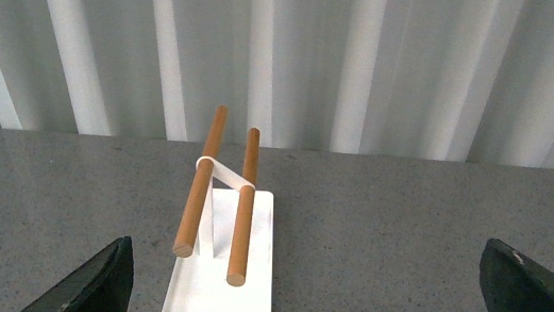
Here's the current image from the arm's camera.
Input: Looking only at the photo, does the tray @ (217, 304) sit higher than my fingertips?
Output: no
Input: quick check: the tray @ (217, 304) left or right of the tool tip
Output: left
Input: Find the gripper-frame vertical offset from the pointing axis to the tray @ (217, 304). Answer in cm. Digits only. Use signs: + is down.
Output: 26.8
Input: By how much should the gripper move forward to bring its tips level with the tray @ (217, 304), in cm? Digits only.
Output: 22.7
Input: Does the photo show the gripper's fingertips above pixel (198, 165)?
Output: no
